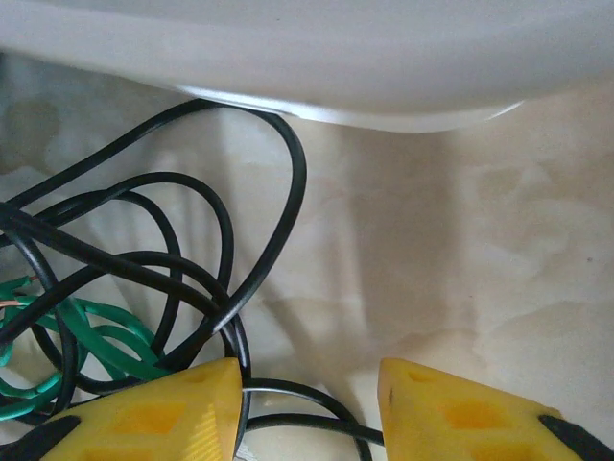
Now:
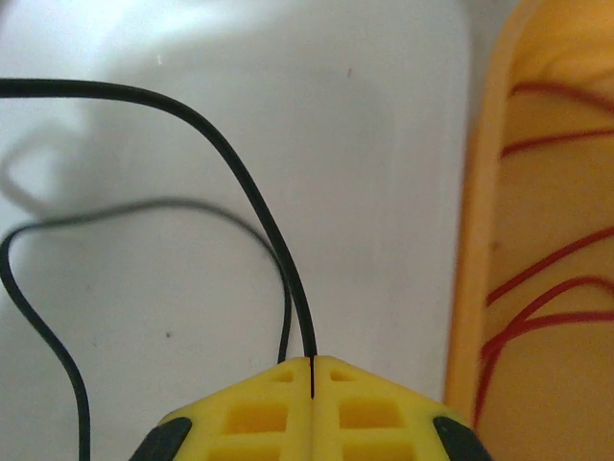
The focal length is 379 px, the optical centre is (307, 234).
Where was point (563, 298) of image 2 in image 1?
out of view
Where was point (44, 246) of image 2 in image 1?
out of view
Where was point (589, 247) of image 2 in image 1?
out of view
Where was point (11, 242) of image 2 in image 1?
out of view
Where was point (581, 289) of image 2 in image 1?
out of view
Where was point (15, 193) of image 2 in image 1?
out of view
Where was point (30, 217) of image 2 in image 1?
out of view
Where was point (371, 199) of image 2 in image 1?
out of view
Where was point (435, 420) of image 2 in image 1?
on the gripper
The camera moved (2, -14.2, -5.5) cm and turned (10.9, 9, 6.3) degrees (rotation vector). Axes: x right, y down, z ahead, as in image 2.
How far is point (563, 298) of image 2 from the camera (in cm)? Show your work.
In image 1: out of view, so can't triangulate
Depth by eye ≈ 15.4 cm
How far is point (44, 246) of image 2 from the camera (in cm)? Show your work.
In image 1: out of view, so can't triangulate
Depth by eye ≈ 18.1 cm
